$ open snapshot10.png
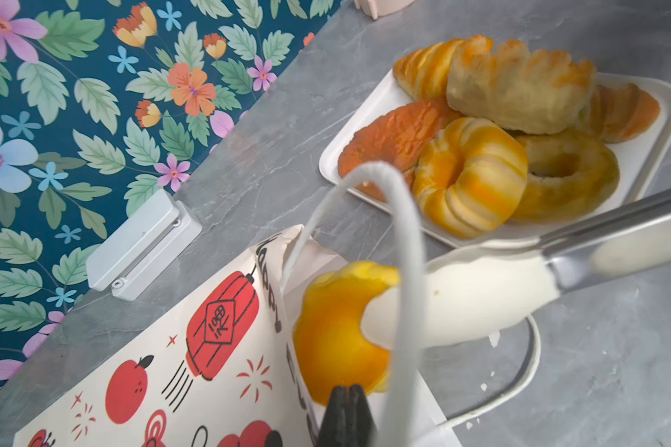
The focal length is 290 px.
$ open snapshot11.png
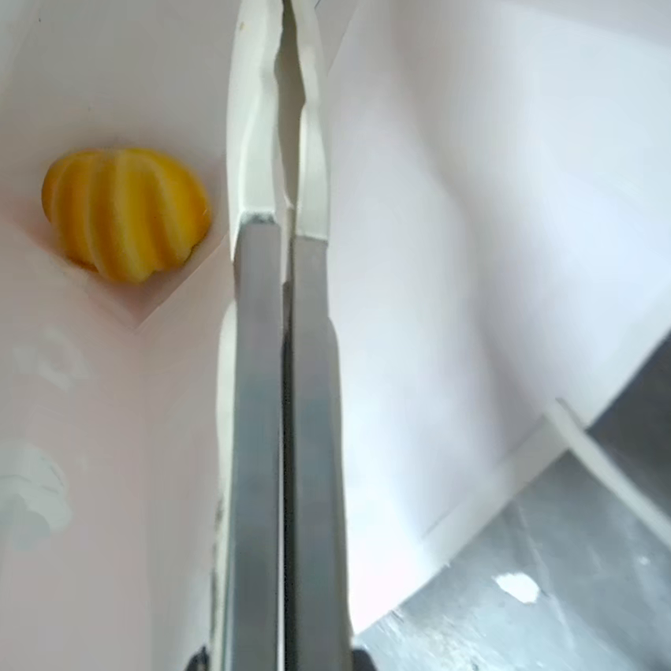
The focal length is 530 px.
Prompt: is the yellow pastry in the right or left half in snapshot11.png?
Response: left

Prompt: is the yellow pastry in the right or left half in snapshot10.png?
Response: right

